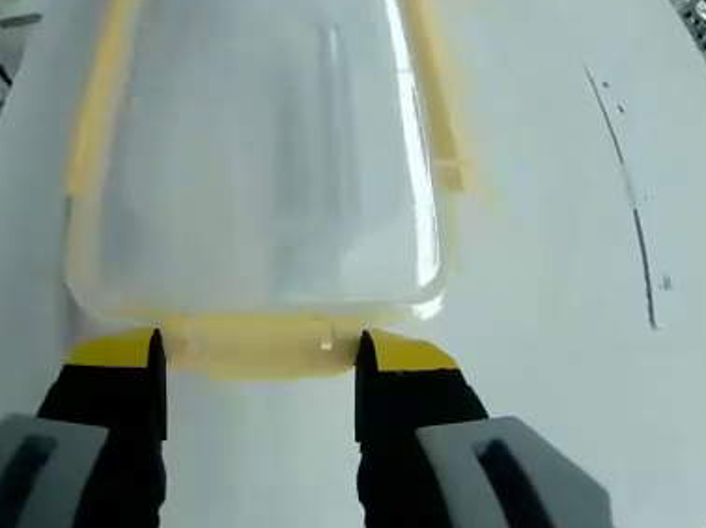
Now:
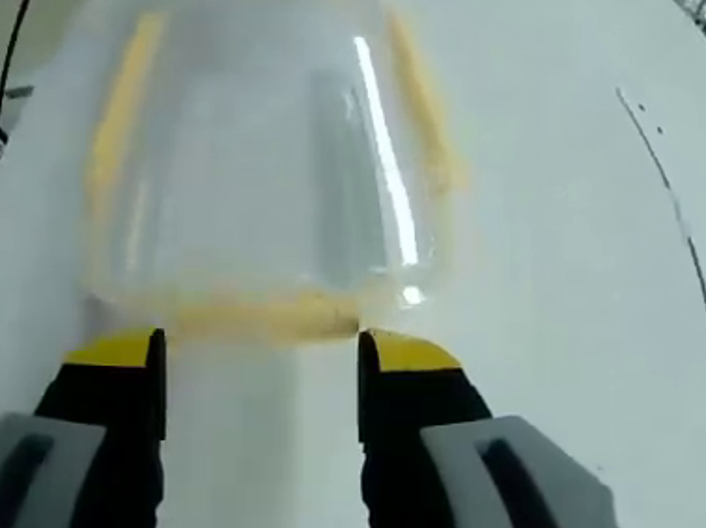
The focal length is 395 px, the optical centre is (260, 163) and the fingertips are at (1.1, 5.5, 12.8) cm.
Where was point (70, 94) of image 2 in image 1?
[57, 49]
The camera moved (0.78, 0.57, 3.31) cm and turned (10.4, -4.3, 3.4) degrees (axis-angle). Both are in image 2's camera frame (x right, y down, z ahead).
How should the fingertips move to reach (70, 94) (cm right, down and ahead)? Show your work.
Match in image 1: (57, 49)
Lens distortion: too large to triangulate
Depth ≈ 29.3 cm
Right of the camera ≈ -15.7 cm
Down from the camera ≈ -5.7 cm
From the fingertips = (right, down, depth) − fingertips = (-15.7, -5.7, 29.3) − (1.1, 5.5, 12.8) = (-16.8, -11.2, 16.5) cm
Between the fingers? no
